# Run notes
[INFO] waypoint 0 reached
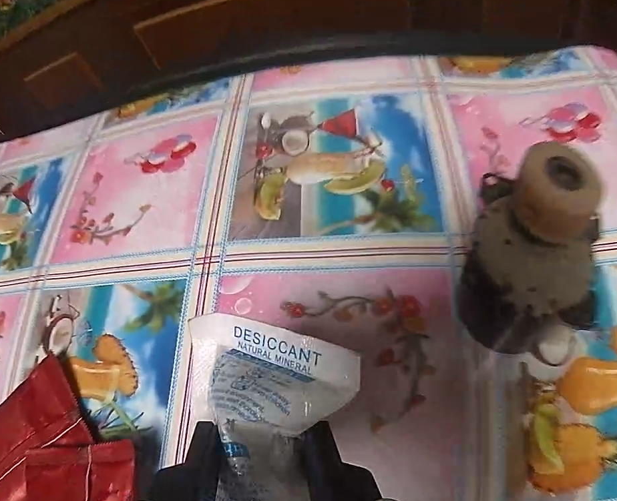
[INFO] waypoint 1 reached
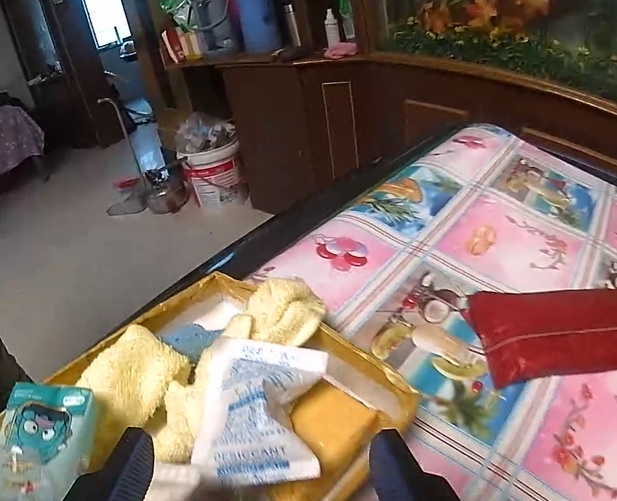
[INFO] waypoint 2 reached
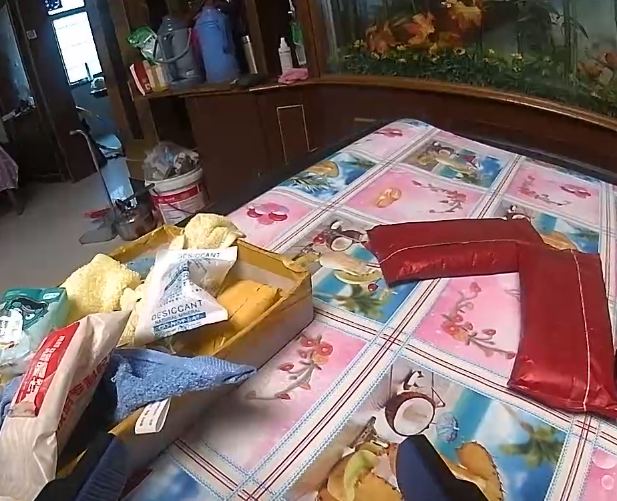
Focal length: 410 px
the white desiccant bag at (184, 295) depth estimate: 25.0 centimetres
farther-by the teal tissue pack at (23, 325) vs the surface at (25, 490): 8.8 centimetres
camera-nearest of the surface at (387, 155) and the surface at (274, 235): the surface at (274, 235)
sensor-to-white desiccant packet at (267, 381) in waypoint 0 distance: 11.1 centimetres
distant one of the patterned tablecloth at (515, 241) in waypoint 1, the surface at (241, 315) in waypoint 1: the patterned tablecloth at (515, 241) in waypoint 1
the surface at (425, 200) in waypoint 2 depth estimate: 46.4 centimetres
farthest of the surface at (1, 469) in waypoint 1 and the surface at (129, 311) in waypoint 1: the surface at (129, 311) in waypoint 1
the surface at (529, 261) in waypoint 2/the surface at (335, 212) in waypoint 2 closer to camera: the surface at (529, 261) in waypoint 2
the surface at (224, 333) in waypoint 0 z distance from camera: 11.3 centimetres
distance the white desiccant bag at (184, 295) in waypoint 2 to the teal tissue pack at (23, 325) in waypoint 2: 11.4 centimetres
